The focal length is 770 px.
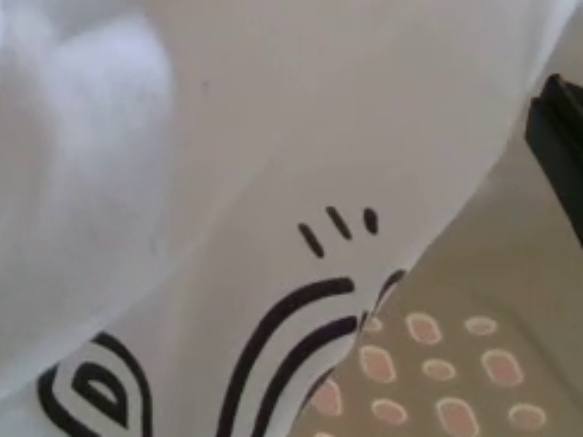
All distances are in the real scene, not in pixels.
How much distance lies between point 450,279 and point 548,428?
0.11m

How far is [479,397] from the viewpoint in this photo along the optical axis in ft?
1.33

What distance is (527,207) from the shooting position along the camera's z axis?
474 mm

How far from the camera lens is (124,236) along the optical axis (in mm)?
179

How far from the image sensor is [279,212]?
242 mm

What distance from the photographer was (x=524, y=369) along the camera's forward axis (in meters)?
0.42

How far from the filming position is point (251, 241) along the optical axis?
9.02 inches

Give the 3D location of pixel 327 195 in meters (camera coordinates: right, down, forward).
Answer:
(0.011, -0.008, 0.264)

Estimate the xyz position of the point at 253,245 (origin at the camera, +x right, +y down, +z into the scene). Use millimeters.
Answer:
(-12, 8, 230)

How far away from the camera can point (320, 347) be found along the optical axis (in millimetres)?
241

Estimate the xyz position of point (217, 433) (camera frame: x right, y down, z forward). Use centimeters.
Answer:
(-2.0, 5.6, 20.9)

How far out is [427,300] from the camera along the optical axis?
46.5 cm

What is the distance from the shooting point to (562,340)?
424 millimetres
